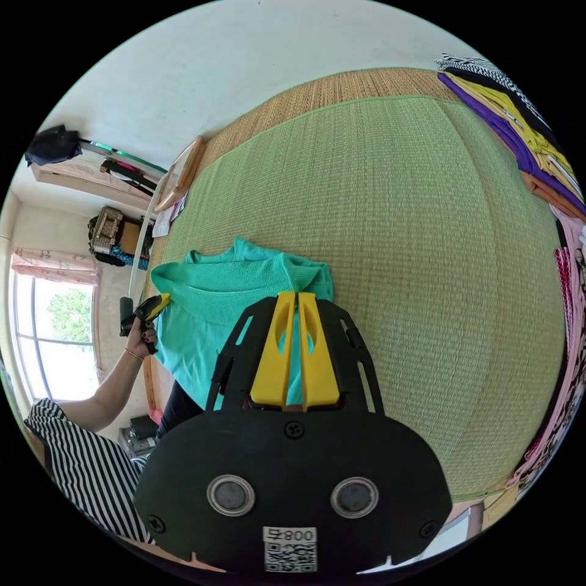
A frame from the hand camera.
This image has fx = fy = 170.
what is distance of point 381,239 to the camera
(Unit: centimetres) 22.0 centimetres
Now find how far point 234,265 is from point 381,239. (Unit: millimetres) 284 millimetres
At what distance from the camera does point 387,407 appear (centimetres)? 18.9 centimetres
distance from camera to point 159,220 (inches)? 31.6 inches
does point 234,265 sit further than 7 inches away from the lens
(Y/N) Y
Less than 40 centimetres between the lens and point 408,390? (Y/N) Y
